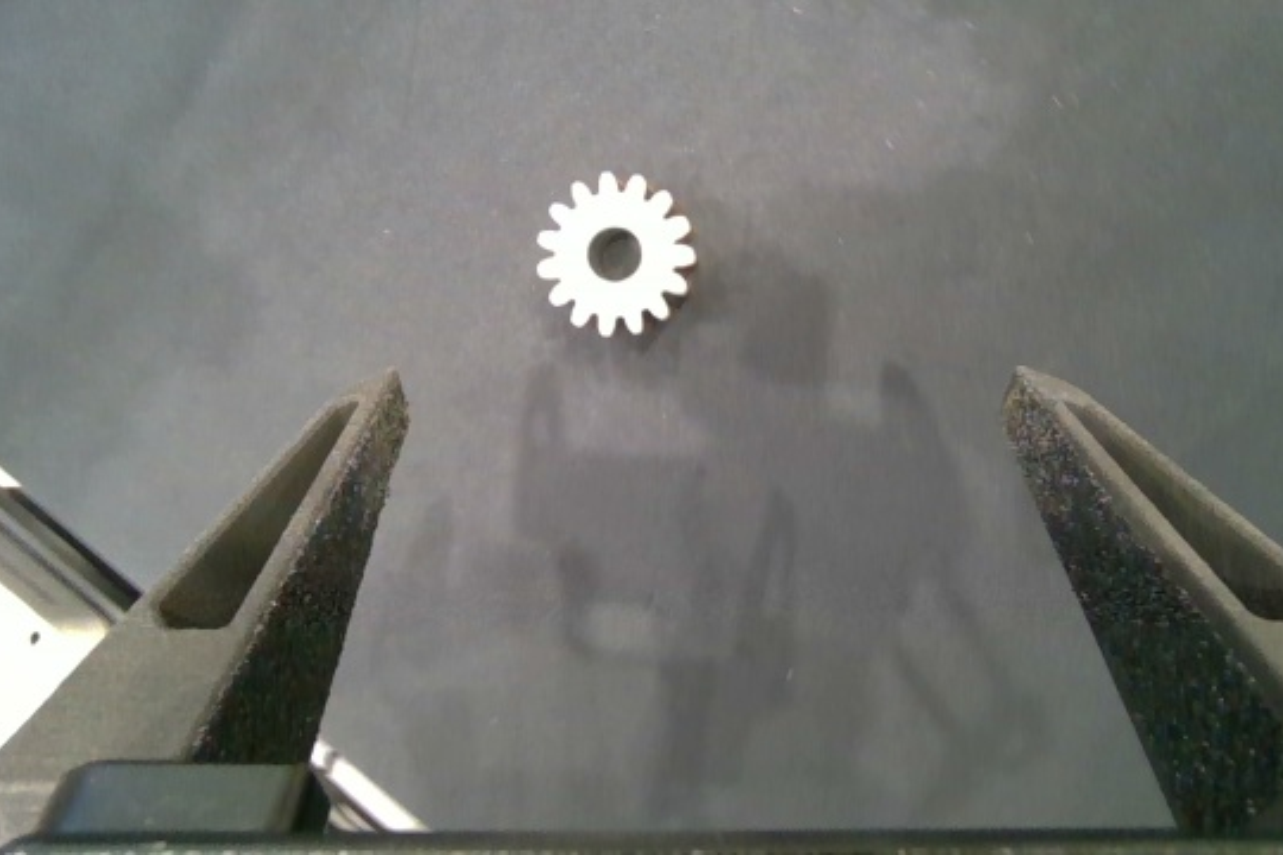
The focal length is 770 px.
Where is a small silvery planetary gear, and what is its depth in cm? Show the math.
Position in the image: (618, 260)
Edge pixels: (559, 203), (666, 300)
Size in the image = sqrt((666 - 559)^2 + (300 - 203)^2) = 144 px
Real size ≈ 3.8 cm
Depth = focal length * real size / size in the image = 770 * 3.8 / 144 = 20.3 cm
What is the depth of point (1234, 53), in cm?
19.8
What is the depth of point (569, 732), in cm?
25.8
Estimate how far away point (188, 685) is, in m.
0.070
